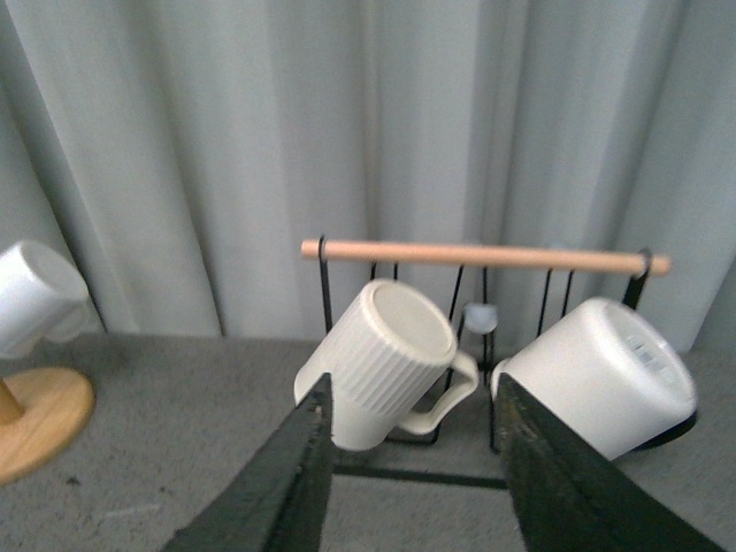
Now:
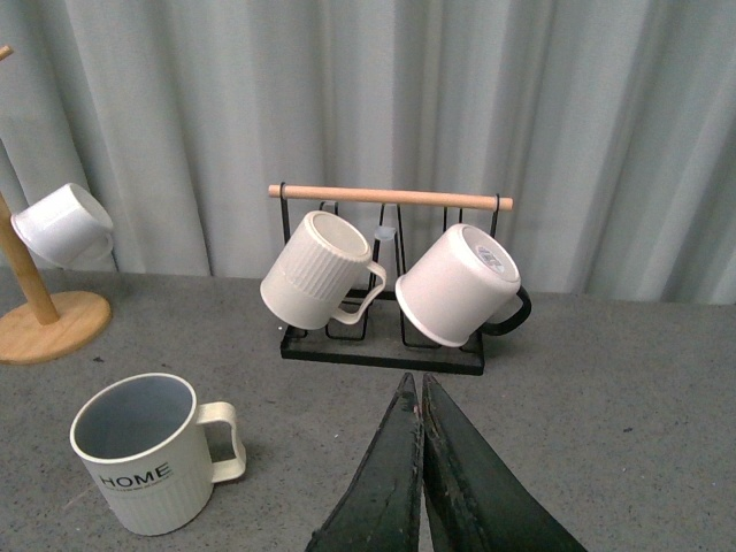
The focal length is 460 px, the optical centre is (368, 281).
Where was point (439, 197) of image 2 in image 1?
[557, 257]
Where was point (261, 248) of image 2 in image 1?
[285, 303]
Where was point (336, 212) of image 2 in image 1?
[396, 273]
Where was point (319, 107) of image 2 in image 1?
[361, 121]
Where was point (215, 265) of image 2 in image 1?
[227, 321]
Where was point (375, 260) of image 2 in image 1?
[459, 346]
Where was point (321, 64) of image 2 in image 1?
[365, 62]
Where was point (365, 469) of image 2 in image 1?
on the gripper
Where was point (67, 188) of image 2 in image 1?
[18, 250]
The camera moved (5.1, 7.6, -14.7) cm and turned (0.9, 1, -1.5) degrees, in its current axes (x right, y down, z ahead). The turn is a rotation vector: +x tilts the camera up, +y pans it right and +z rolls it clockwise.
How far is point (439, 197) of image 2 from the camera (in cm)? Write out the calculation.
Match in image 1: (557, 257)
Lens distortion: small
Corrected for the turn = (557, 257) rotated by (-0.9, -1, 1.5) degrees = (548, 269)
Disparity in x = 548 - 439 = 109 px
Pixels from centre = 548 - 368 = 180 px
Depth = (focal length * move right - pixels from centre * move ahead) / disparity = (460 * 5.1 - 180 * (-14.7)) / 109 = (2346 - (-2646)) / 109 = 4992 / 109 = 45.8 cm
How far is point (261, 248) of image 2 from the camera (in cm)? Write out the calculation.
Match in image 1: (285, 303)
Lens distortion: small
Corrected for the turn = (285, 303) rotated by (-0.9, -1, 1.5) degrees = (276, 308)
Disparity in y = 308 - 248 = 60 px
Pixels from centre = 308 - 281 = 27 px
Depth = (focal length * move down - pixels from centre * move ahead) / disparity = (460 * 7.6 - 27 * (-14.7)) / 60 = (3496 - (-396.9)) / 60 = 3892.9 / 60 = 64.9 cm
